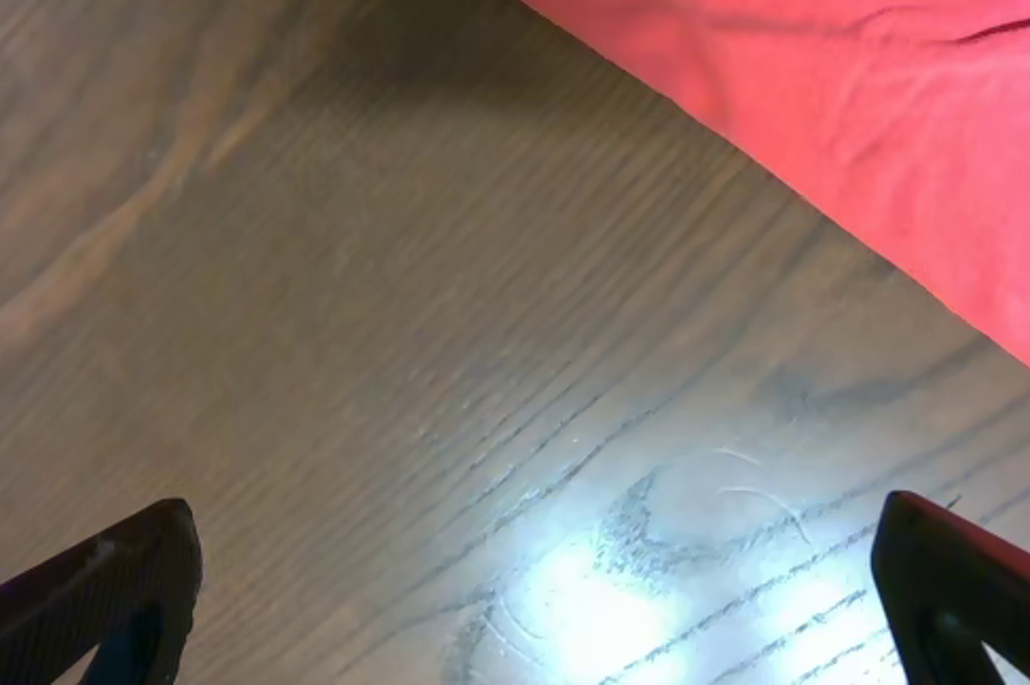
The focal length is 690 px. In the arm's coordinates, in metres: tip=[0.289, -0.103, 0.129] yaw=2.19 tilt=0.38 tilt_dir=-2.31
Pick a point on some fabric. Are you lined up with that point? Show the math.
Fabric: pixel (952, 70)
Going straight down, the gripper lands at: (568, 380)
Error right in the image ≈ 0.119 m
Error up in the image ≈ 0.100 m
Image right, in the arm's axes = (cos(yaw), sin(yaw)) = (cos(2.19), sin(2.19)) = (-0.580, 0.814)
Image up, in the arm's axes = (-sin(yaw), cos(yaw)) = (-0.814, -0.580)
Move = error right × image right + error up × image up = 0.119 × (-0.580, 0.814) + 0.100 × (-0.814, -0.580) = (-0.150, 0.039) m
Goal = tip + move = (0.289, -0.103) + (-0.150, 0.039) = (0.139, -0.064) m
Length of the move = √((-0.150)² + 0.039²) = 0.155 m
Lined up (within 0.02 m)? 0.155 ≥ 0.02, so no
